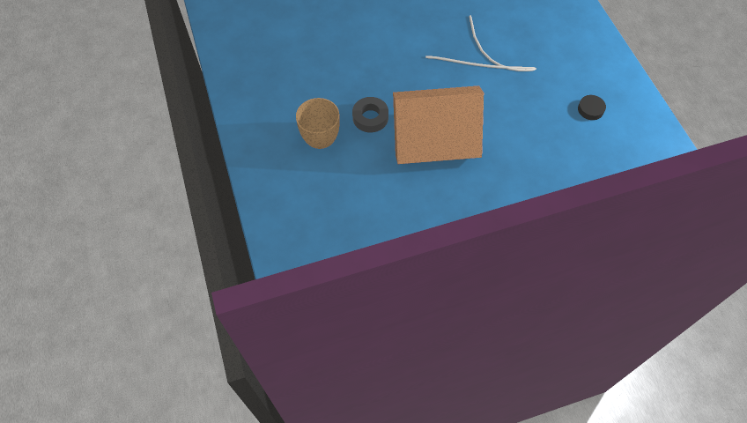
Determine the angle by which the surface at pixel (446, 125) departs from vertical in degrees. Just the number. 32
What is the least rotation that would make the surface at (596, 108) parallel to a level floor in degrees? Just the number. 0
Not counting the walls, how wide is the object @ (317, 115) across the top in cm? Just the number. 6.7
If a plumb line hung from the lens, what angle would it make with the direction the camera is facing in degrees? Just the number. 28
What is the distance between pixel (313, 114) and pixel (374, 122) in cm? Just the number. 10.6
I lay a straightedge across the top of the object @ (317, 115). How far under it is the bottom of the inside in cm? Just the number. 5.3
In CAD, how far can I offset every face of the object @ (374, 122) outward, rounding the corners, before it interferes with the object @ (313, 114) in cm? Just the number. 3.0
